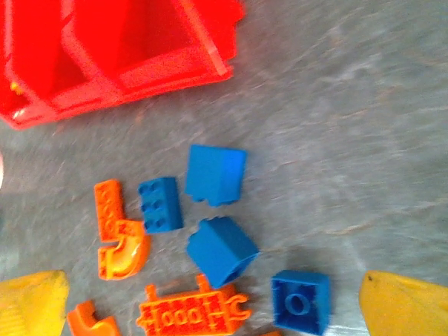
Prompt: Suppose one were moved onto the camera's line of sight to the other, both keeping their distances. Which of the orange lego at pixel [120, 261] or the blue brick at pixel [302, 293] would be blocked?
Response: The orange lego

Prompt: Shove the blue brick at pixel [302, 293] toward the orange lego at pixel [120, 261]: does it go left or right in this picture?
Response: Left

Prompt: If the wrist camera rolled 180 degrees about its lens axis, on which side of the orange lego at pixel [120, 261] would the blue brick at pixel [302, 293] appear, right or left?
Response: Left

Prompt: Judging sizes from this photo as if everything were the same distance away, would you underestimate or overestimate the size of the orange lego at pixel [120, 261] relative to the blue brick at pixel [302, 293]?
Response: Underestimate

